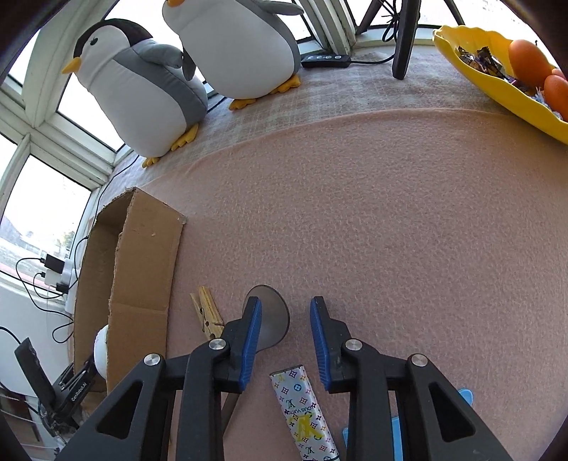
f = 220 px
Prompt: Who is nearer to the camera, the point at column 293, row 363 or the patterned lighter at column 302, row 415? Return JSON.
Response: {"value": "patterned lighter at column 302, row 415"}

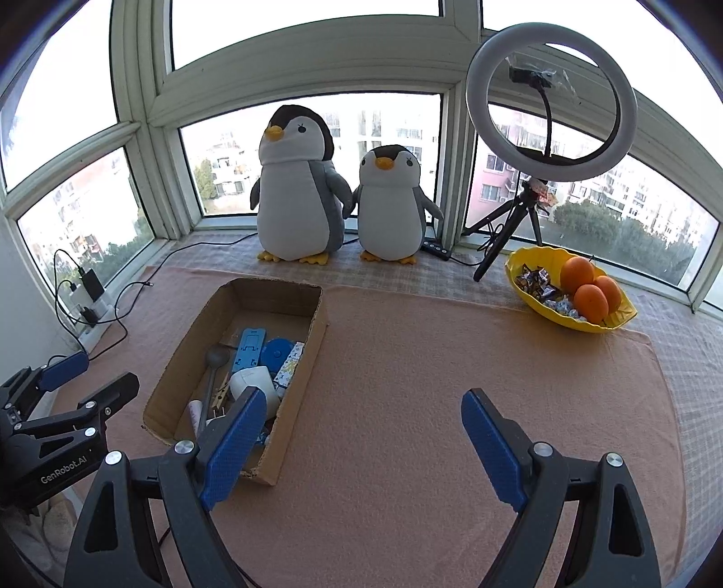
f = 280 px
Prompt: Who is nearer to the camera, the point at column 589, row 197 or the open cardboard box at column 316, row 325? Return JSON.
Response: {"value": "open cardboard box at column 316, row 325"}

